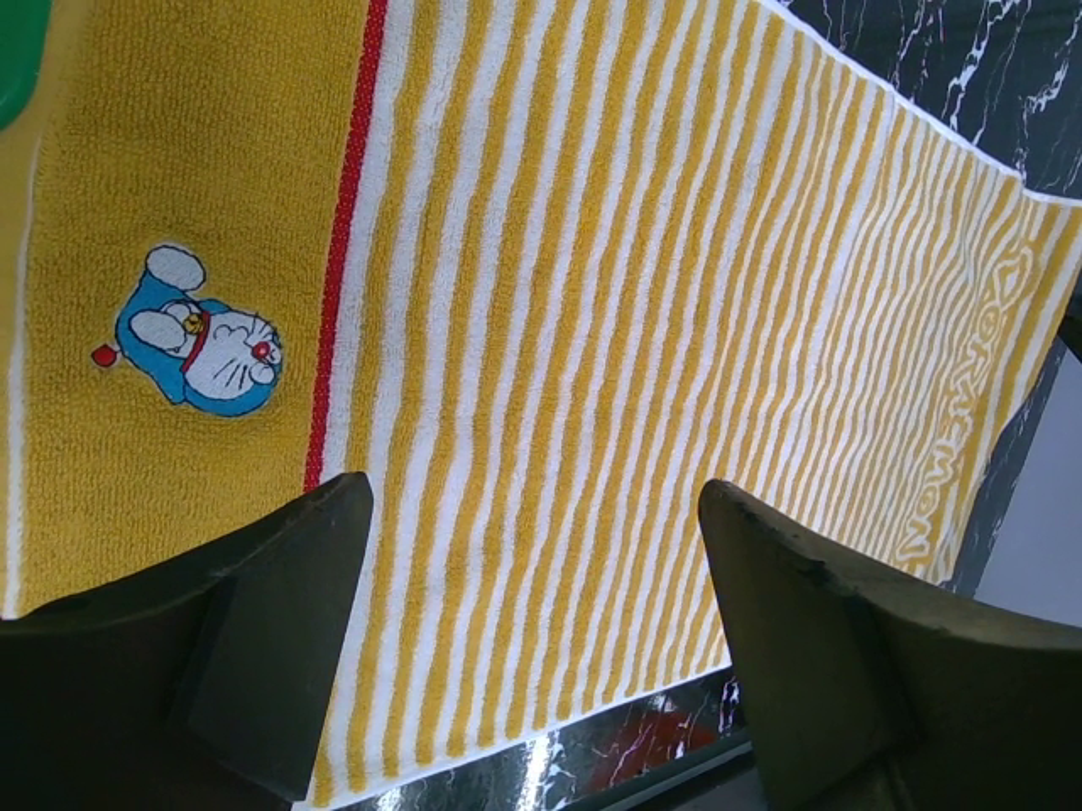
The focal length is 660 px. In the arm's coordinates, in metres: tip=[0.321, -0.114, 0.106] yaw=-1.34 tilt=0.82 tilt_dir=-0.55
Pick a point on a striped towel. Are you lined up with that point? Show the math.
Striped towel: at (553, 266)
Where the gripper would land if lowered vertically: (367, 397)
Error right in the image ≈ 0.076 m
Error up in the image ≈ 0.039 m
Image right, in the arm's axes = (cos(yaw), sin(yaw)) = (cos(-1.34), sin(-1.34)) = (0.229, -0.973)
Image up, in the arm's axes = (-sin(yaw), cos(yaw)) = (0.973, 0.229)
Move = error right × image right + error up × image up = 0.076 × (0.229, -0.973) + 0.039 × (0.973, 0.229) = (0.055, -0.065) m
New position = tip + move = (0.321, -0.114) + (0.055, -0.065) = (0.376, -0.179) m
Distance to move = √(0.055² + (-0.065)²) = 0.085 m
Lined up (within 0.02 m)? 0.085 ≥ 0.02, so no
